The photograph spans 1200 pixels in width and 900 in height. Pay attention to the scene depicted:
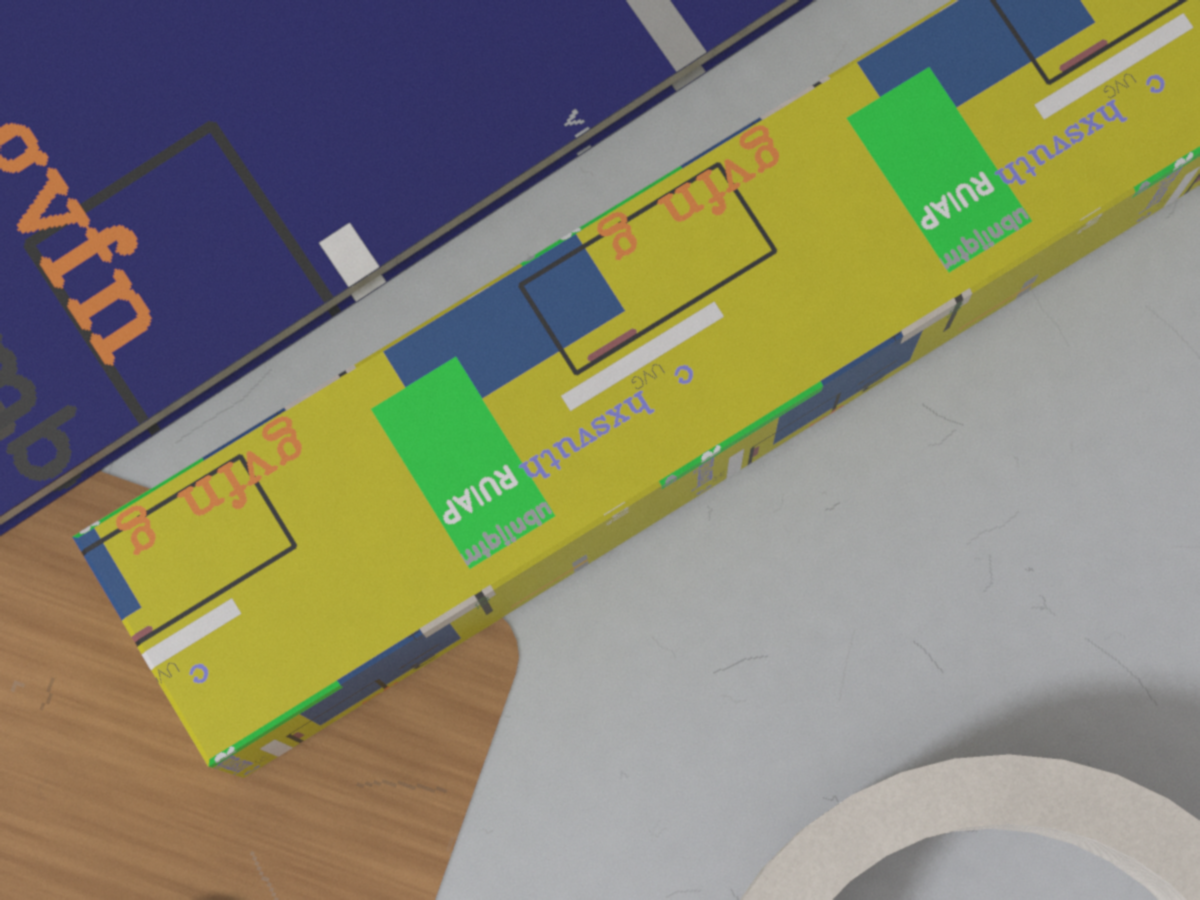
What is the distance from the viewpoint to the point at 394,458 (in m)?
0.421

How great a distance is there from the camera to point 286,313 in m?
0.451

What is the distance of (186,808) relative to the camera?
45.0cm

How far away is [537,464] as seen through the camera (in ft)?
1.380

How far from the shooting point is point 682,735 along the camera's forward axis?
0.450m

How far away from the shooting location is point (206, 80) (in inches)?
18.04

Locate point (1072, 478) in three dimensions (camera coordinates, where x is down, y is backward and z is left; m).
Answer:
(0.005, -0.456, -0.078)

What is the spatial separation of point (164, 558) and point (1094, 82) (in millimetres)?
162

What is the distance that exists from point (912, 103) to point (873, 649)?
90 mm

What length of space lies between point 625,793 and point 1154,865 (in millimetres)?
86

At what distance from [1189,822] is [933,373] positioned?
0.087 metres

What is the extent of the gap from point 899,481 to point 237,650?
0.115 m

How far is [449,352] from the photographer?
42.4cm

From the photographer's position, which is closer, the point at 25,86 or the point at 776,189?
the point at 776,189

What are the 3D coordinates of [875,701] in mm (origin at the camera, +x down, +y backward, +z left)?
(41, -451, -45)

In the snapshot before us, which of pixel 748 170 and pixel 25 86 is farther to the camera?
pixel 25 86

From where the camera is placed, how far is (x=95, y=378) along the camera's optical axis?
45.0cm

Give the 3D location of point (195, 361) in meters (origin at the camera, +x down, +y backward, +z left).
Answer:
(-0.014, -0.450, 0.066)

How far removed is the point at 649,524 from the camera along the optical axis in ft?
1.485

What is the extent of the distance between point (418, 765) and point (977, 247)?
12.4 centimetres
